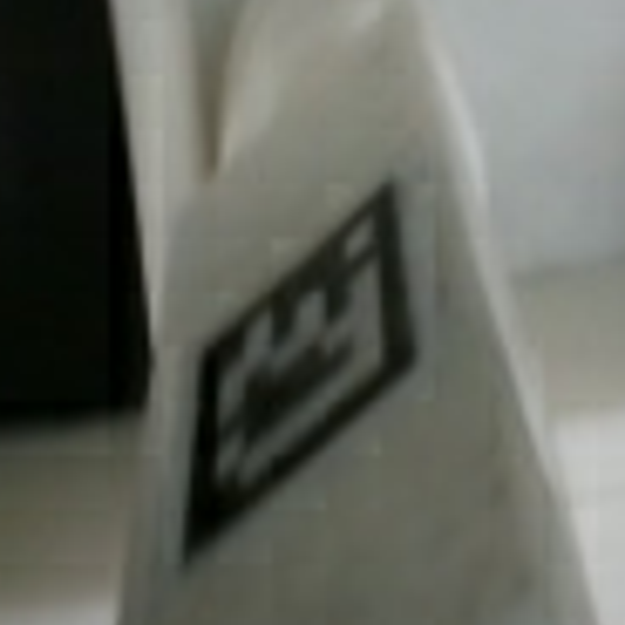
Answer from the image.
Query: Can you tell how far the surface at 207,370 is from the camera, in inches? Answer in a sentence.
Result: In camera coordinates, the surface at 207,370 has a depth of 3.8 in.
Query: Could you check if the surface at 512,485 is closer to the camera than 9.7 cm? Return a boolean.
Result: true
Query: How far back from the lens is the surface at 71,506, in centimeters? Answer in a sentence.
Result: The surface at 71,506 appears at a camera distance of 15.6 cm.
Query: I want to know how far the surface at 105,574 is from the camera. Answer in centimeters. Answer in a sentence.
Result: The surface at 105,574 has a depth from the camera of 14.6 cm.
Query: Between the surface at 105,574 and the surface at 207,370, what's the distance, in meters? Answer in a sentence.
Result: The 3D distance between the surface at 105,574 and the surface at 207,370 comes to 0.055 m.
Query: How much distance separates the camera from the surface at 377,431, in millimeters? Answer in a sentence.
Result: Looking through the camera, the surface at 377,431 is about 77 mm away.
